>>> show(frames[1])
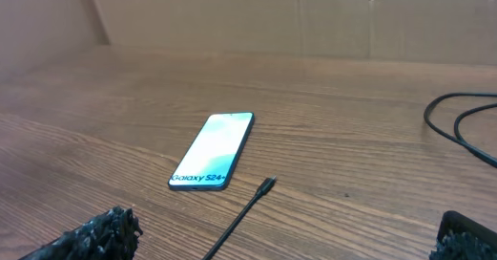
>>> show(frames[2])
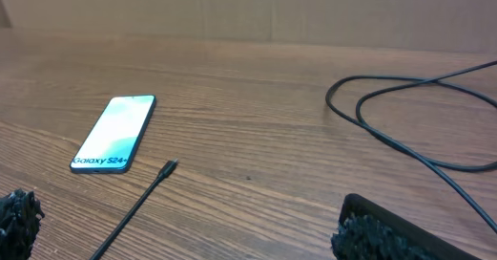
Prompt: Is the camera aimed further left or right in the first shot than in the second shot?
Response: Left

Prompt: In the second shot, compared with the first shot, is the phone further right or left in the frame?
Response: Left

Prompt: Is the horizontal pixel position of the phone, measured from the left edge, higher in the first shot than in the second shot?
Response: Yes

